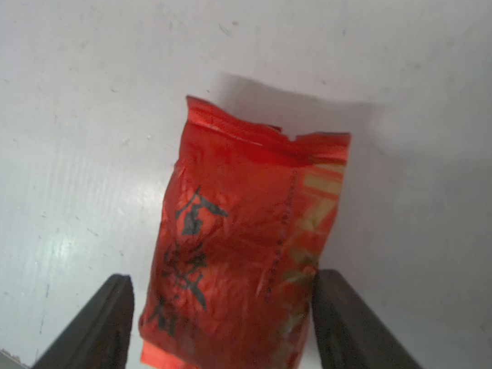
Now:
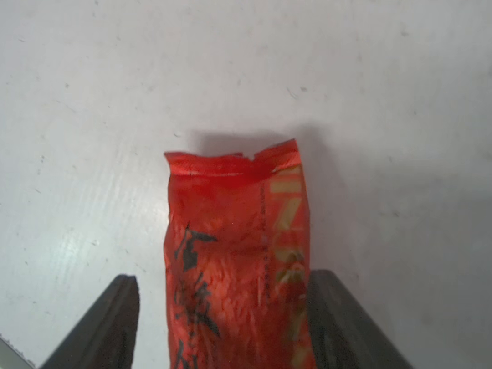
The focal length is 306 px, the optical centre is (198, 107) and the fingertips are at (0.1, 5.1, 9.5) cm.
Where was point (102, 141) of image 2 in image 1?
[40, 108]
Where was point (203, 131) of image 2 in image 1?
[140, 83]
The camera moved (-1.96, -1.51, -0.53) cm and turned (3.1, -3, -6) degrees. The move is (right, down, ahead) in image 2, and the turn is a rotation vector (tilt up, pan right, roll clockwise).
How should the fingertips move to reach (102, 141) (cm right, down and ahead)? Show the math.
In image 1: (40, 108)
Lens distortion: small
Without the rotation = (40, 108) rotated by (-3.1, 3, 6) degrees = (60, 109)
Shift in x = 60 - 102 = -42 px
Pixels from centre = 60 - 198 = -138 px
Depth = (focal length * move right - pixels from centre * move ahead) / shift = (306 * (-1.96) - (-138) * (-0.53)) / (-42) = (-599.76 - 73.14) / (-42) = -672.9 / (-42) = 16.0 cm
Right of the camera = (x - centre x) * depth / focal length = (102 - 198) * 16.0 / 306 = -5.0 cm
Down from the camera = (y - centre y) * depth / focal length = (141 - 107) * 16.0 / 306 = 1.8 cm
From the fingertips = (right, down, depth) - fingertips = (-5.0, 1.8, 16.0) - (0.1, 5.1, 9.5) = (-5.1, -3.3, 6.5) cm
Between the fingers? no
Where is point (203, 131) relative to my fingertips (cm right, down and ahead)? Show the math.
In image 1: (140, 83)
Lens distortion: small
Without the rotation = (140, 83) rotated by (-3.1, 3, 6) degrees = (159, 95)
Shift in x = 159 - 203 = -44 px
Pixels from centre = 159 - 198 = -39 px
Depth = (focal length * move right - pixels from centre * move ahead) / shift = (306 * (-1.96) - (-39) * (-0.53)) / (-44) = (-599.76 - 20.67) / (-44) = -620.43 / (-44) = 14.1 cm
Right of the camera = (x - centre x) * depth / focal length = (203 - 198) * 14.1 / 306 = 0.2 cm
Down from the camera = (y - centre y) * depth / focal length = (131 - 107) * 14.1 / 306 = 1.1 cm
From the fingertips = (right, down, depth) - fingertips = (0.2, 1.1, 14.1) - (0.1, 5.1, 9.5) = (0.1, -4.0, 4.6) cm
Between the fingers? no
